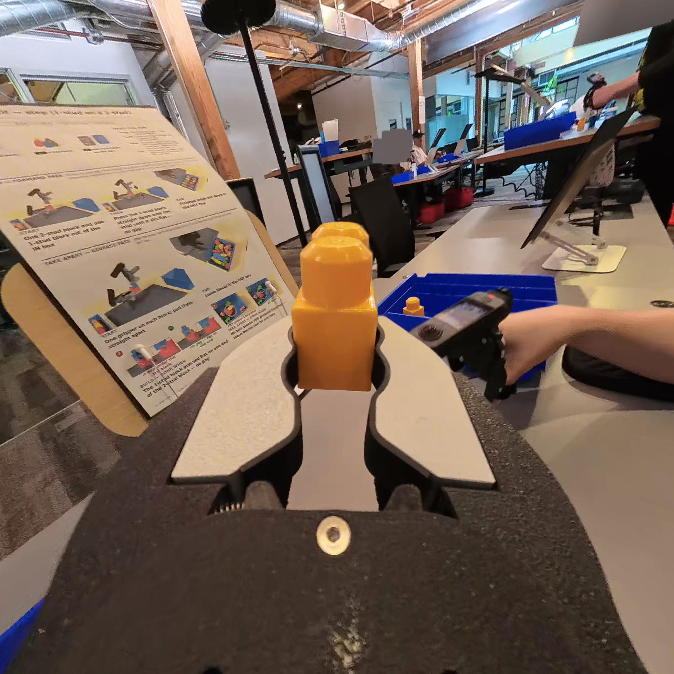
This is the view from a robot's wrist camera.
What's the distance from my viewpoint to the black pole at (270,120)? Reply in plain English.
69.9 inches from the camera.
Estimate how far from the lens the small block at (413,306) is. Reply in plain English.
It's 22.8 inches away.
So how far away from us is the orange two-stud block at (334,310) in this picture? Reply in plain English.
Depth: 4.0 inches.
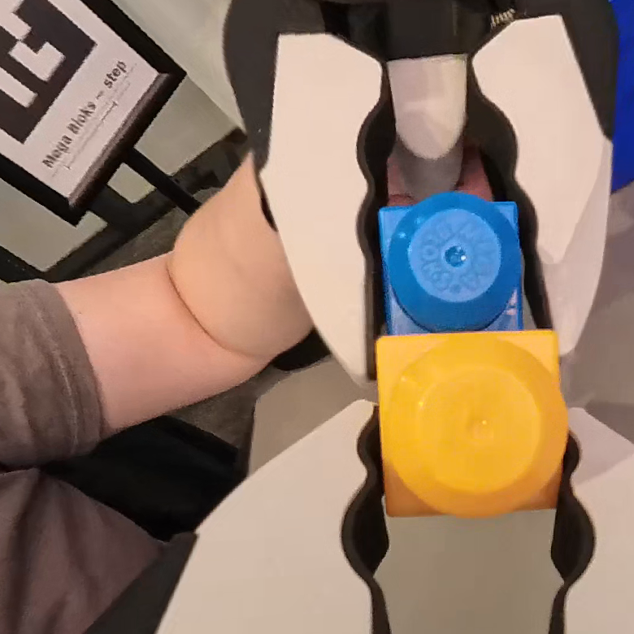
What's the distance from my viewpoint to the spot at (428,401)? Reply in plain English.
3.6 inches from the camera.
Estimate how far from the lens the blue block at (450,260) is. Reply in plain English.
It's 4.7 inches away.
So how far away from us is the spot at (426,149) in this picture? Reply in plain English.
Depth: 8.2 inches.
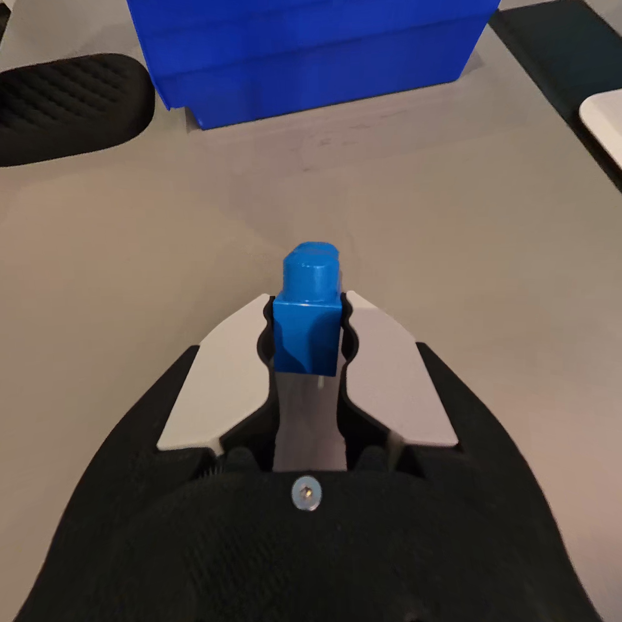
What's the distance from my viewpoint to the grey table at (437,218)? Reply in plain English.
8.4 inches from the camera.
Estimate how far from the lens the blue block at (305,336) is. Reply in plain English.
It's 4.8 inches away.
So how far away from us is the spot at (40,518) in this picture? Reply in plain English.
Depth: 6.1 inches.
